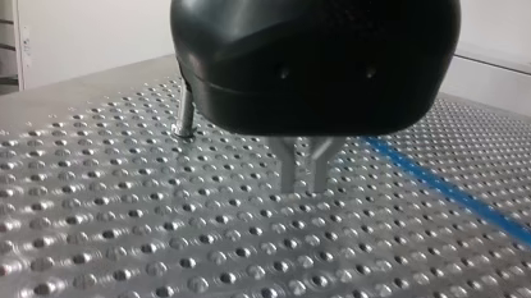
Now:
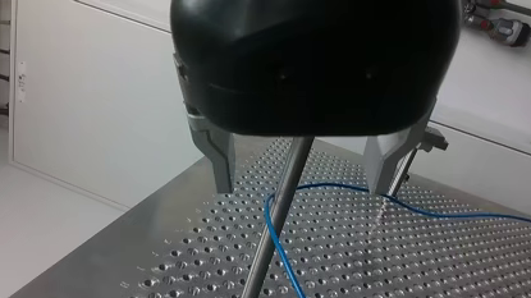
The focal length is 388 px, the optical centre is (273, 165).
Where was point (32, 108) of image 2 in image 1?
[38, 71]
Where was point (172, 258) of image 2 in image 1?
[121, 100]
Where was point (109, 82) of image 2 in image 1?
[107, 38]
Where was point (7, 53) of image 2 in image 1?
[11, 23]
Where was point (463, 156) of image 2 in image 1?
[459, 81]
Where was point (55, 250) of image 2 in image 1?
hidden
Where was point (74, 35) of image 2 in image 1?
out of view
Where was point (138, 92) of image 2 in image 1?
[136, 46]
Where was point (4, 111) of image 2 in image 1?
[14, 82]
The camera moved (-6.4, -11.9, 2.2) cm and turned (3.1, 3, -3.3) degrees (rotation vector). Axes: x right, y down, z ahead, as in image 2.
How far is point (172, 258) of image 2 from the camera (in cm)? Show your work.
Same point in image 1: (121, 100)
Lens distortion: small
With the camera's turn undone = (121, 100) rotated by (-3.1, -3, 3.3) degrees = (102, 111)
Parallax in y = 111 - 258 = -147 px
Pixels from centre = 111 - 165 = -54 px
Depth = (focal length * move down - pixels from centre * move ahead) / parallax = (388 * (-11.9) - (-54) * 2.2) / (-147) = (-4617.2 - (-118.8)) / (-147) = -4498.4 / (-147) = 30.6 cm
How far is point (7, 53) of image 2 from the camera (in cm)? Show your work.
Same point in image 1: (11, 23)
Lens distortion: small
With the camera's turn undone = (11, 23) rotated by (-3.1, -3, 3.3) degrees = (-6, 26)
Parallax in y = 26 - 53 = -27 px
Pixels from centre = 26 - 165 = -139 px
Depth = (focal length * move down - pixels from centre * move ahead) / parallax = (388 * (-11.9) - (-139) * 2.2) / (-27) = (-4617.2 - (-305.8)) / (-27) = -4311.4 / (-27) = 159.7 cm
